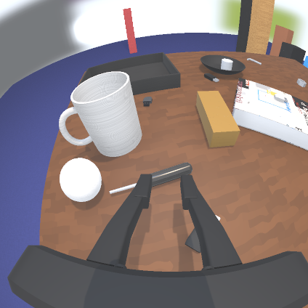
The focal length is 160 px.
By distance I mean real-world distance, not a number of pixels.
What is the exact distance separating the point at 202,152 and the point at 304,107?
0.897 ft

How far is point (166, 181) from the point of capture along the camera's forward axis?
0.638ft

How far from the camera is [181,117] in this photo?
0.277 metres

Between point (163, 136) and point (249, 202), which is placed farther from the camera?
point (163, 136)

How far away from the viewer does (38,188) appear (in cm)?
93.7

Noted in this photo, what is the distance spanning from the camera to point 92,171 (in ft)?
0.578

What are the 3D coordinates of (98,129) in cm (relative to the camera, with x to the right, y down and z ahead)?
(-7.1, -3.1, 19.2)

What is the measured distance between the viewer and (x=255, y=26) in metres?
1.090

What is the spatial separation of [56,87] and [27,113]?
2.042 ft

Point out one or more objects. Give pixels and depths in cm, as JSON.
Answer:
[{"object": "USB stick", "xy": [210, 77], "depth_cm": 34.7}, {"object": "plug", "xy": [147, 101], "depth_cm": 30.9}, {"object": "mug", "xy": [105, 114], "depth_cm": 17.5}, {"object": "block", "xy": [216, 119], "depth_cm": 21.7}, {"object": "book", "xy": [276, 115], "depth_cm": 20.7}, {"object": "ball", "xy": [80, 179], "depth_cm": 16.2}]

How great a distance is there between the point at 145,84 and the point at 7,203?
4.823 feet

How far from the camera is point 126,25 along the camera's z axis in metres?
1.992

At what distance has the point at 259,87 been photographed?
264 millimetres

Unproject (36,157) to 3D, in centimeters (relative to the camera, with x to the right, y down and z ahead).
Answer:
(-105.3, 4.7, 112.6)

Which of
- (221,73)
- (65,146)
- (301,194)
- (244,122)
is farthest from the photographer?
(221,73)

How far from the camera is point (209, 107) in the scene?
0.236 m

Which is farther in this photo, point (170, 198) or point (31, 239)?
point (31, 239)

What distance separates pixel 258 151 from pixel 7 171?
188.5 centimetres
